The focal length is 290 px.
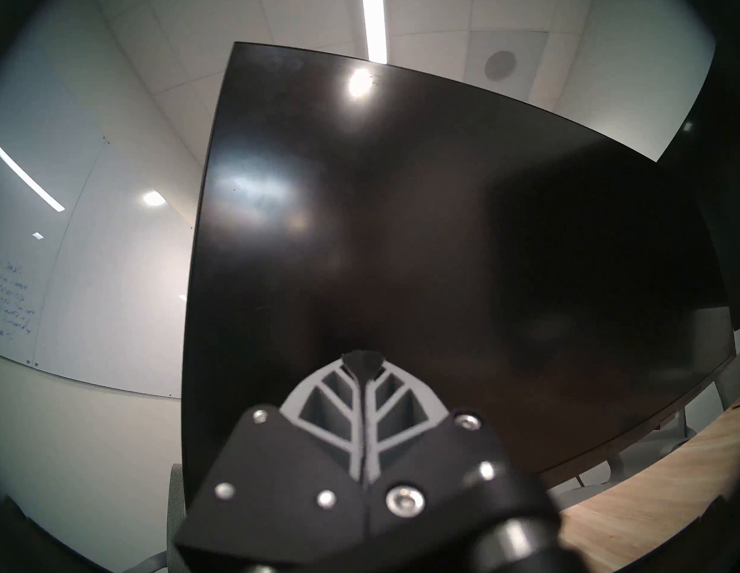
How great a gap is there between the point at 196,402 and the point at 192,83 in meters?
2.365

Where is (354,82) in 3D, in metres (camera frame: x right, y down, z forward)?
(-0.012, -0.171, 0.227)

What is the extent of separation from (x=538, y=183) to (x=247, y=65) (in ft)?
0.885

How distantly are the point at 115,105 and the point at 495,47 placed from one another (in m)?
2.444

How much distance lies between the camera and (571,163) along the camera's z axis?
0.282 meters

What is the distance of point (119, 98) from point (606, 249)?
2.324 m

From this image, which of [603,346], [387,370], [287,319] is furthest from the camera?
[603,346]

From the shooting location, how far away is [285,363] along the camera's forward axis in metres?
0.151

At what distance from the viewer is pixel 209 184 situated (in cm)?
16.5

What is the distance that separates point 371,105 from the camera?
0.733 feet

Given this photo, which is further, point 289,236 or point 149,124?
point 149,124

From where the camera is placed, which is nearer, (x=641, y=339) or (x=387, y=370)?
(x=387, y=370)

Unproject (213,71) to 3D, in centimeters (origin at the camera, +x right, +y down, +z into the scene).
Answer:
(-102.1, -140.8, 163.0)

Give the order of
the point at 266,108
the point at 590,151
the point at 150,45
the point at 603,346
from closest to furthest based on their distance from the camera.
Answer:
1. the point at 266,108
2. the point at 603,346
3. the point at 590,151
4. the point at 150,45

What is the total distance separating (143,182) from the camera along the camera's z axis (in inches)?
61.78

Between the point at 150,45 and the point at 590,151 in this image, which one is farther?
the point at 150,45

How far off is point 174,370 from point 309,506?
1.989 m

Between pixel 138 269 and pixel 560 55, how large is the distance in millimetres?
3127

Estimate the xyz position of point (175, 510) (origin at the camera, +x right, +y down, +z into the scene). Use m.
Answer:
(-0.524, 0.610, 0.645)

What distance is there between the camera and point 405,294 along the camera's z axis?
183 mm

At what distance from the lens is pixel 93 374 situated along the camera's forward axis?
3.426 feet

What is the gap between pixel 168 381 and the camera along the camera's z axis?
1535 mm

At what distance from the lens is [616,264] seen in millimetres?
255
